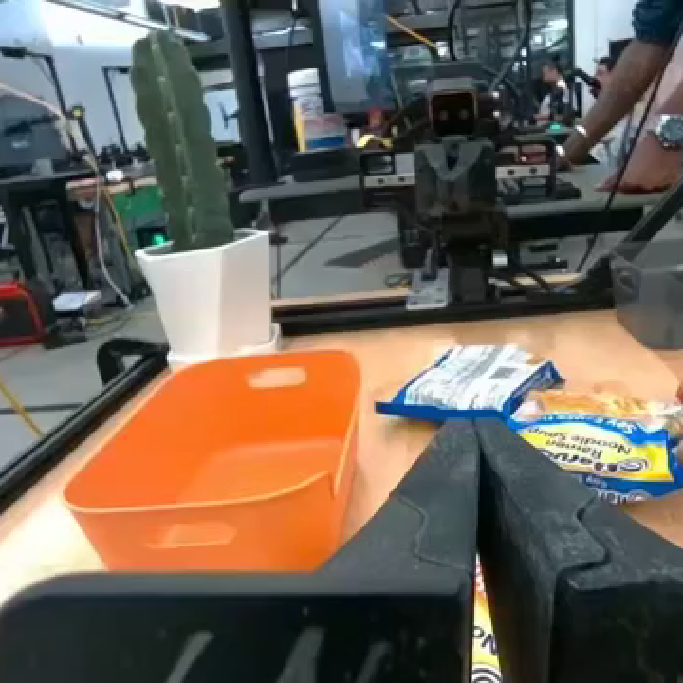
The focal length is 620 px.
[request] If I poke the orange bin at pixel 198,509 on its right side, will it slide toward the centre of the photo? Return JSON.
[reply] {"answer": "no"}
[request] Does dragging the orange bin at pixel 198,509 leftward take it away from the middle of the image? Return JSON.
[reply] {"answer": "yes"}
